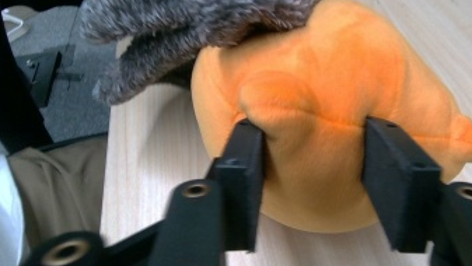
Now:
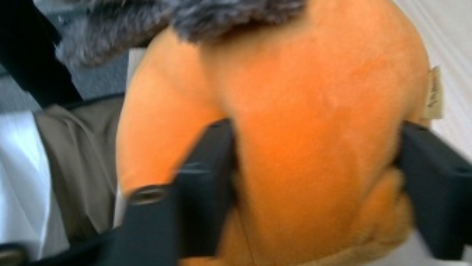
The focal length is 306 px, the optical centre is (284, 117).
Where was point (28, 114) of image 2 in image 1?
[1, 157]
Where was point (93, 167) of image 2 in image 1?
[68, 207]
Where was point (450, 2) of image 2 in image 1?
hidden
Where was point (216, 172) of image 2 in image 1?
on the gripper
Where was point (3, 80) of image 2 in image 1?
out of view
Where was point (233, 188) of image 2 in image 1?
moved
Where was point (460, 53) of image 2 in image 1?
hidden
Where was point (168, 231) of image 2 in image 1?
on the gripper
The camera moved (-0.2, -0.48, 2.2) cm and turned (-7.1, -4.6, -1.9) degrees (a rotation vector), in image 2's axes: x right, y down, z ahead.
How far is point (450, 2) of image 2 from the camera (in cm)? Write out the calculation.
Same point in image 1: hidden, so can't triangulate
Depth ≈ 23.6 cm
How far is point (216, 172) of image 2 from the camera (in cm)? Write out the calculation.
Same point in image 1: it moves with the camera, so can't triangulate
Depth ≈ 6.8 cm
